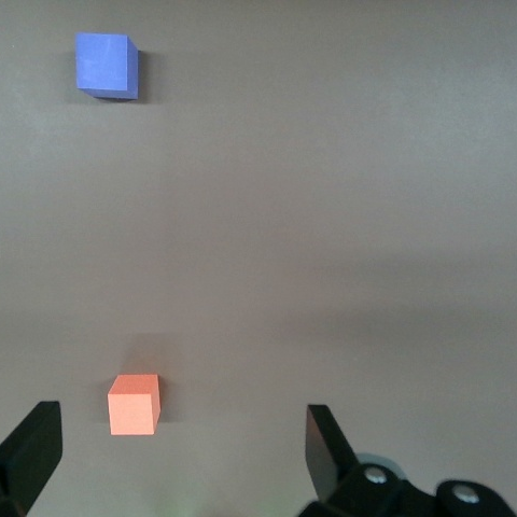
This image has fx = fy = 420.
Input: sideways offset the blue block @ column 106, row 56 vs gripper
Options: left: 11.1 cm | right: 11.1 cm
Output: left: 11.1 cm
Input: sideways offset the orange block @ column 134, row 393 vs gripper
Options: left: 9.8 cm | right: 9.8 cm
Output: left: 9.8 cm
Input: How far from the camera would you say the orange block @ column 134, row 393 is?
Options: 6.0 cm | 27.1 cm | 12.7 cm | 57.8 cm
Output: 57.8 cm
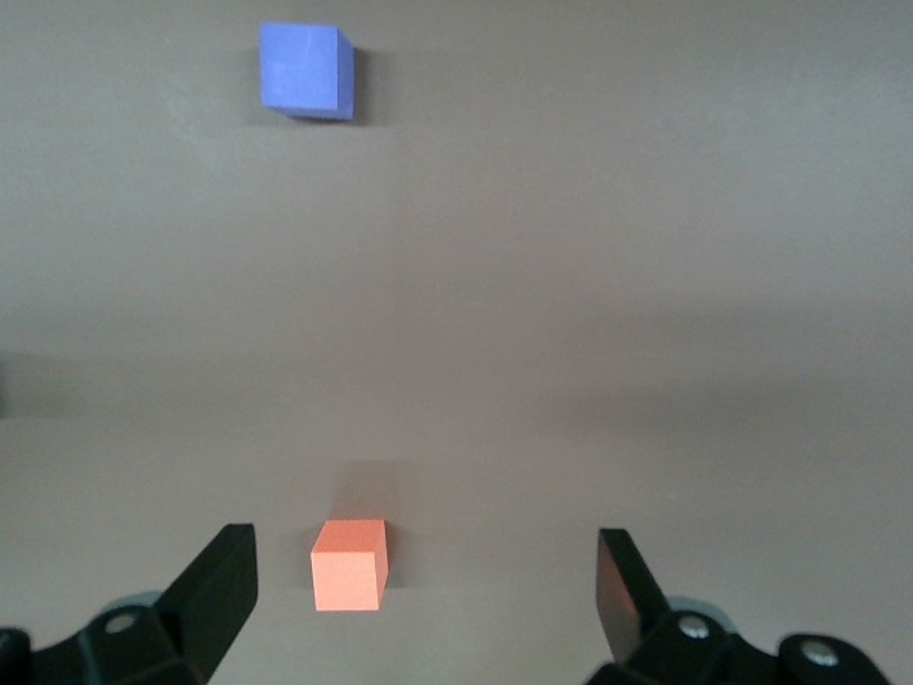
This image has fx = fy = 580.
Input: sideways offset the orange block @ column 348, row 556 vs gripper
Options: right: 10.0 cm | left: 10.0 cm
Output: left: 10.0 cm
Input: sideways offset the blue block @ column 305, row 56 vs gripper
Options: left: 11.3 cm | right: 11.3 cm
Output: left: 11.3 cm
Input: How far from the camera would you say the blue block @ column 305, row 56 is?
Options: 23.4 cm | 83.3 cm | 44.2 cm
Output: 44.2 cm
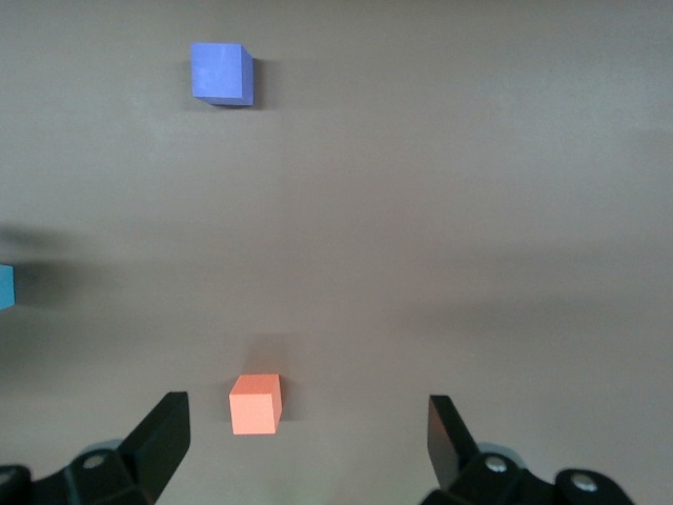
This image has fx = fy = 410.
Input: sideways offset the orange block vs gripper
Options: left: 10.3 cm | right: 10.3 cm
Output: left: 10.3 cm
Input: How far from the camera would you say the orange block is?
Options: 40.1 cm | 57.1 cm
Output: 57.1 cm
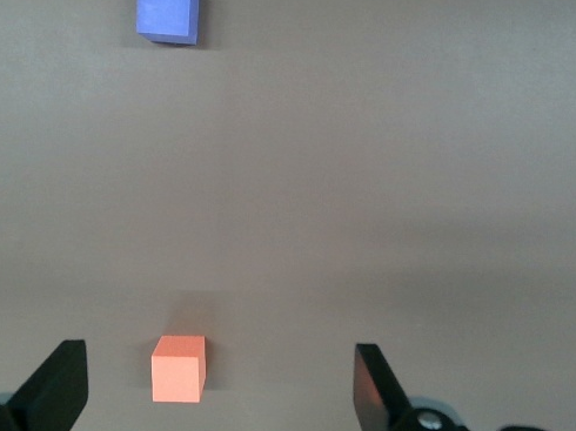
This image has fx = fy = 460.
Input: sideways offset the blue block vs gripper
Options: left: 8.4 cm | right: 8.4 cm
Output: left: 8.4 cm
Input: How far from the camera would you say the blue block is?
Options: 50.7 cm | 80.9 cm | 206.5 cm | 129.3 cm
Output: 50.7 cm
